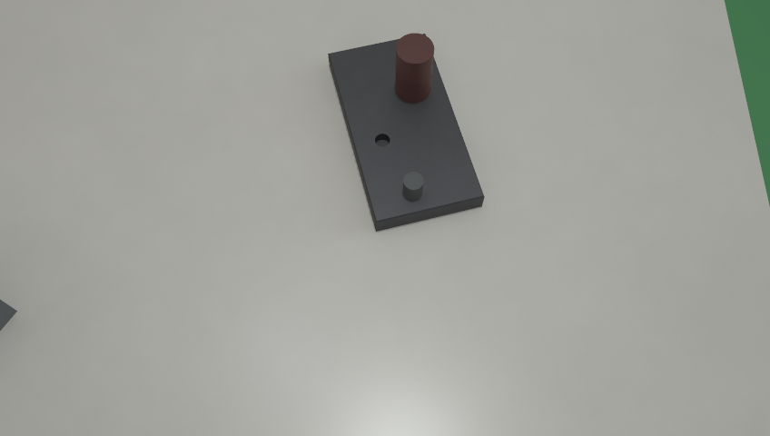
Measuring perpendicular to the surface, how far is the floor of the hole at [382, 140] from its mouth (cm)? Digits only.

0.5

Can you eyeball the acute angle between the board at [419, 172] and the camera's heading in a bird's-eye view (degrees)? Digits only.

15

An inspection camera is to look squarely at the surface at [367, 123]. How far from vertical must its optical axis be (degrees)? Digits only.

0

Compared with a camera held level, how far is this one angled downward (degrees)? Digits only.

64

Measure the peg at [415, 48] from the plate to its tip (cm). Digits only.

2.6

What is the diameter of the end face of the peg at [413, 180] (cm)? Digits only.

0.8

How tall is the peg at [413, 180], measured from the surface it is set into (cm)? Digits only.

0.9

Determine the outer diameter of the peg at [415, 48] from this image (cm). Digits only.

1.5

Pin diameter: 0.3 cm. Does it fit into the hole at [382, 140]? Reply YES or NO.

YES

